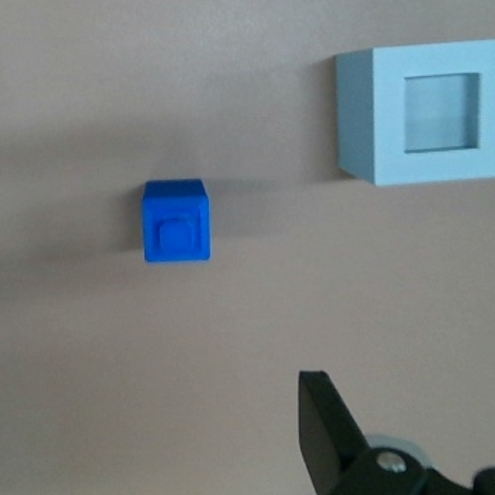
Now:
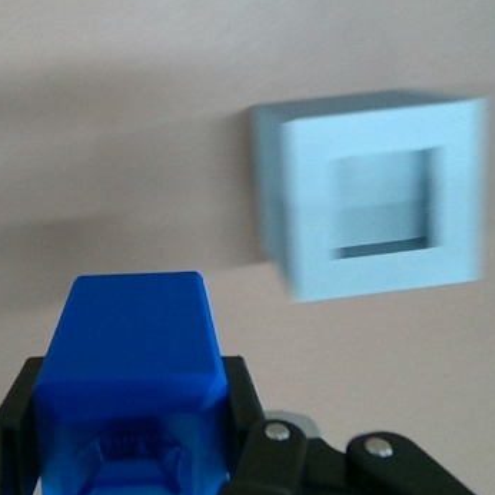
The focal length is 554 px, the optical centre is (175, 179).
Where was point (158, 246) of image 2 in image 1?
[255, 164]
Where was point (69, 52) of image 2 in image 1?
[197, 8]
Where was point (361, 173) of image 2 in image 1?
[424, 91]
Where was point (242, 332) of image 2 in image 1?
[318, 239]
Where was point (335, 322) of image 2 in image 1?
[393, 234]
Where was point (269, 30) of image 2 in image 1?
out of view
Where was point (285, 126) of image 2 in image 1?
[370, 52]
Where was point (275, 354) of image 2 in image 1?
[343, 259]
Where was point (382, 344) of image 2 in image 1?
[431, 255]
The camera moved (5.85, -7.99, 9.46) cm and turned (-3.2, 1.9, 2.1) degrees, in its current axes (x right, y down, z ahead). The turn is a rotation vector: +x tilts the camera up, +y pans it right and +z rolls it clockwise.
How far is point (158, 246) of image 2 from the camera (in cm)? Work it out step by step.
Same point in image 1: (255, 164)
Lens distortion: small
With the camera's turn undone = (255, 164) rotated by (3.2, -1.9, -2.1) degrees = (235, 131)
Parallax in y = 131 - 246 = -115 px
Pixels from centre = 131 - 179 = -48 px
Depth = (focal length * move down - pixels from centre * move ahead) / parallax = (554 * (-7.99) - (-48) * 9.46) / (-115) = (-4426.46 - (-454.08)) / (-115) = -3972.38 / (-115) = 34.5 cm
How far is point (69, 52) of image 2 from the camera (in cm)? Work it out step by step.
Same point in image 1: (197, 8)
Lens distortion: small
With the camera's turn undone = (197, 8) rotated by (3.2, -1.9, -2.1) degrees = (172, -27)
Parallax in x = 172 - 69 = 103 px
Pixels from centre = 172 - 175 = -3 px
Depth = (focal length * move right - pixels from centre * move ahead) / parallax = (554 * 5.85 - (-3) * 9.46) / 103 = (3240.9 - (-28.38)) / 103 = 3269.28 / 103 = 31.7 cm
